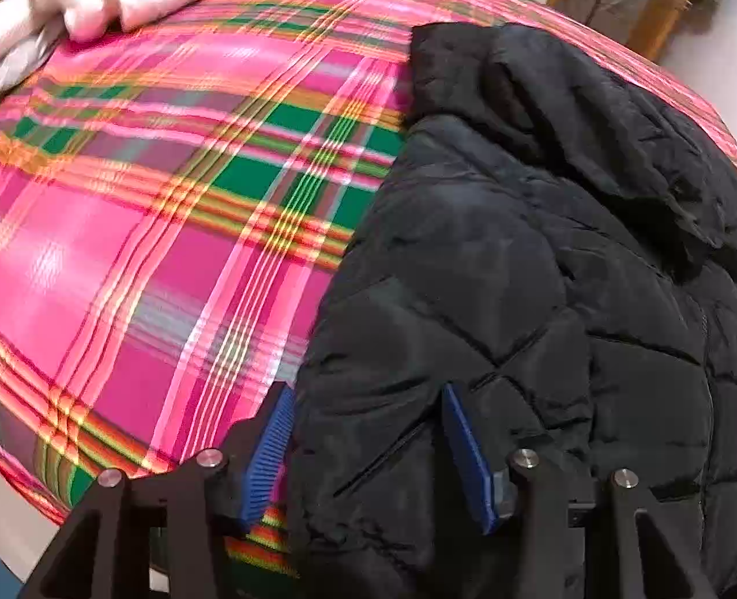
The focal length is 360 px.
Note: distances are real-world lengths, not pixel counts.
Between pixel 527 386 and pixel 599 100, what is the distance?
218mm

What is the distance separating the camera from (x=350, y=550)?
95mm

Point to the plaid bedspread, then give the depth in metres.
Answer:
(140, 247), 0.168 metres

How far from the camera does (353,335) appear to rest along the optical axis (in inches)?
5.15

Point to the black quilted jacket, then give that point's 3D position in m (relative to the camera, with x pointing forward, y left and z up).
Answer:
(544, 275), at (0.155, -0.084, 0.011)

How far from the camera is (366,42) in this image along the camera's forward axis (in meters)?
0.33

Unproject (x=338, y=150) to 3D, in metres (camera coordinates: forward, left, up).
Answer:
(0.230, 0.021, 0.103)

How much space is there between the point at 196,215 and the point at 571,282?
0.21 metres

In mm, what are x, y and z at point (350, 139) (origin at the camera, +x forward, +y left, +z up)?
(238, 13, 115)

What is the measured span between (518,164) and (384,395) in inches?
6.78

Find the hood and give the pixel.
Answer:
[601,131]

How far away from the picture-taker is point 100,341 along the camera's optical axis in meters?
0.14

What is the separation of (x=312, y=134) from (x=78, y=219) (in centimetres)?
17.4

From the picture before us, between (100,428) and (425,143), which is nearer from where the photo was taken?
(100,428)

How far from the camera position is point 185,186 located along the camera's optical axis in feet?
0.63

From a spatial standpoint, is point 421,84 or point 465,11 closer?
point 421,84

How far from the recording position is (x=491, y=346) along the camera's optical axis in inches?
5.37

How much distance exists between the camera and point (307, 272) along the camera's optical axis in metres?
0.18

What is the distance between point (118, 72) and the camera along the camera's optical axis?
253 millimetres

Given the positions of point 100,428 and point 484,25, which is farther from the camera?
point 484,25
